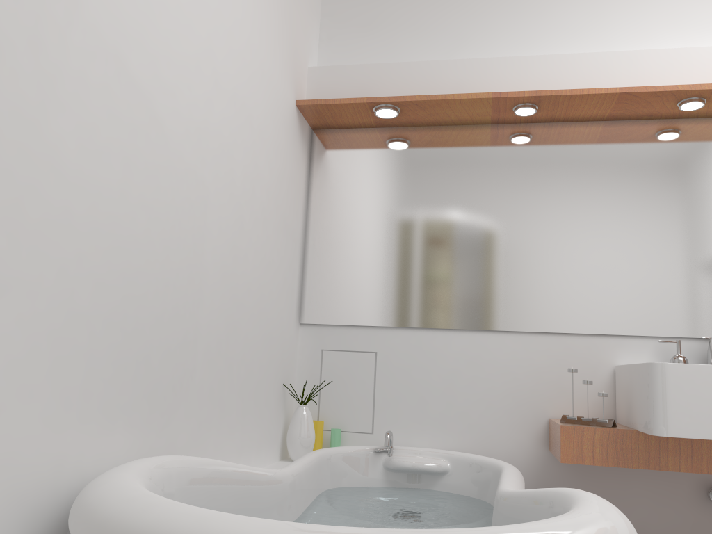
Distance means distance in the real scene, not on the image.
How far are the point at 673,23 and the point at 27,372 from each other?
2709 mm

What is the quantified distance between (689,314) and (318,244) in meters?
1.51

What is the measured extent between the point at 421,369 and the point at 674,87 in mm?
1436

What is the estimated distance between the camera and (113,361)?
132 cm

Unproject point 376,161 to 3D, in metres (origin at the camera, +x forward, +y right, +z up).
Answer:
(2.73, 0.09, 0.47)

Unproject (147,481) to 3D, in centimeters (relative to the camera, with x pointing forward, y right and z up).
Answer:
(114, -39, -40)

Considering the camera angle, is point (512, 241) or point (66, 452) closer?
point (66, 452)

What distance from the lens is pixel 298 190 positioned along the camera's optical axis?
8.59ft

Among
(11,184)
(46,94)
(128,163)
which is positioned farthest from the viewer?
(128,163)

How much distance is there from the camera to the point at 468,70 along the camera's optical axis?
2.58 metres

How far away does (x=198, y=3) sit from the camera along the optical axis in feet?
5.52

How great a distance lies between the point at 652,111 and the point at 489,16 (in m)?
0.83

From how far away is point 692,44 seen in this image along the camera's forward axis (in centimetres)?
255

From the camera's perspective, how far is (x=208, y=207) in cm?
176

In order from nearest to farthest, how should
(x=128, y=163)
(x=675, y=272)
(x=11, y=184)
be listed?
(x=11, y=184)
(x=128, y=163)
(x=675, y=272)

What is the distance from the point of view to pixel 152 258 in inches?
57.9

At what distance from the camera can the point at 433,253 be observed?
8.54ft

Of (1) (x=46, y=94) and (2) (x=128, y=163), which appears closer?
(1) (x=46, y=94)

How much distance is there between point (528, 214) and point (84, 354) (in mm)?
1868

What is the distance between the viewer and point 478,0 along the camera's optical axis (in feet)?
9.09

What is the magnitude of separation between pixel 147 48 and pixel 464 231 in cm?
154

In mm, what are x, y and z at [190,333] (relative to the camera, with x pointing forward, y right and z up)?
(1666, -448, -179)
